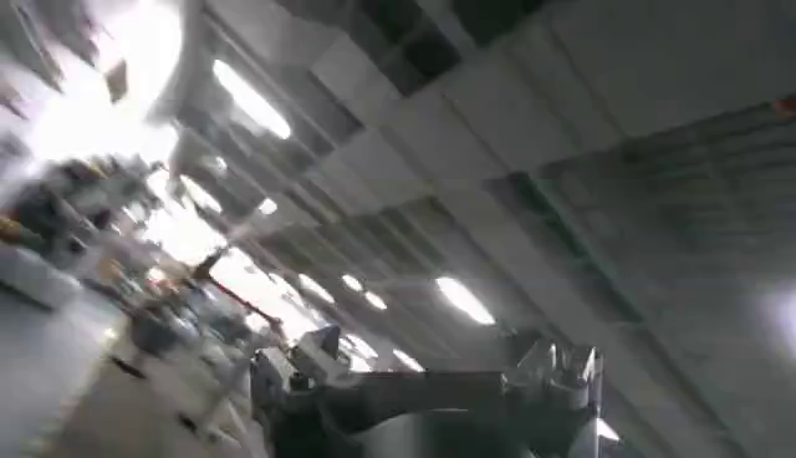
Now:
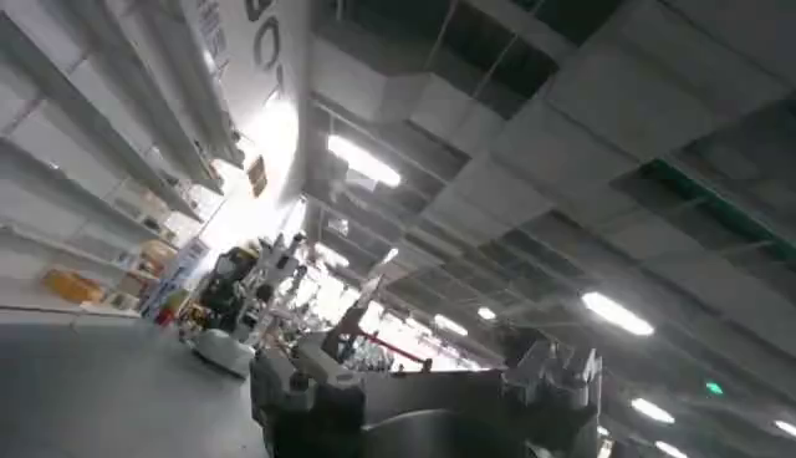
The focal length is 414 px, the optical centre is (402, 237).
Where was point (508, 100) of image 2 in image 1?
[408, 78]
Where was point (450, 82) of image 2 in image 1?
[358, 44]
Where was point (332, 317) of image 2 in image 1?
[186, 260]
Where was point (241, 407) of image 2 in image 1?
[40, 344]
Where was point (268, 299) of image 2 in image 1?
[103, 226]
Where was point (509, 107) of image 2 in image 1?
[408, 85]
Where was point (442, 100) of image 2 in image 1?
[346, 60]
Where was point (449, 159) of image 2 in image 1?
[342, 123]
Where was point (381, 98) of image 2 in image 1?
[282, 38]
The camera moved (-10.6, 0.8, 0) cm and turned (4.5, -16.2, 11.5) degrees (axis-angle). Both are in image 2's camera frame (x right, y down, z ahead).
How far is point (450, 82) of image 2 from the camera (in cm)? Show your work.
Same point in image 1: (358, 44)
Lens distortion: small
Without the rotation = (358, 44) rotated by (-4.5, 16.2, -11.5) degrees = (441, 83)
Parallax in x = 441 - 450 = -9 px, too small to triangulate
Estimated depth ≈ 467.8 cm
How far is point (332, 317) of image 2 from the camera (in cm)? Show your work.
Same point in image 1: (186, 260)
Lens distortion: small
Without the rotation = (186, 260) rotated by (-4.5, 16.2, -11.5) degrees = (328, 317)
Parallax in x = 328 - 332 = -4 px, too small to triangulate
Estimated depth ≈ 977.4 cm
